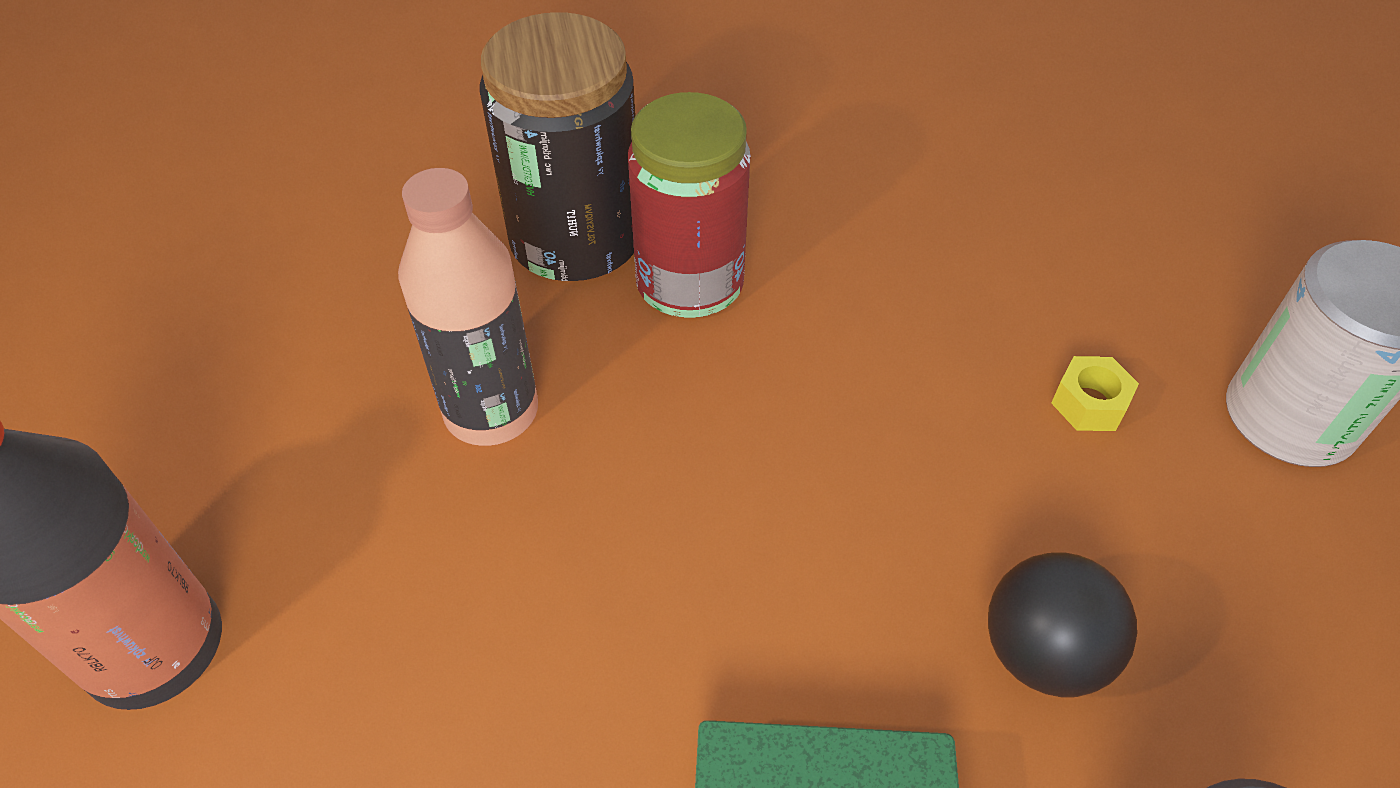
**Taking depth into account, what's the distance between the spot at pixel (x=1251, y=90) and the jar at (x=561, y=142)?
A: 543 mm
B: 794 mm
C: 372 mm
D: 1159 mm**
A

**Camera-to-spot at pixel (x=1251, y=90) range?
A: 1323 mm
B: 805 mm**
B

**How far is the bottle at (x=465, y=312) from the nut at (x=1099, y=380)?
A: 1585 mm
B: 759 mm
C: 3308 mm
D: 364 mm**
D

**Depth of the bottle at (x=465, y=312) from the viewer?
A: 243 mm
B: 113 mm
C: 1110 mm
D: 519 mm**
D

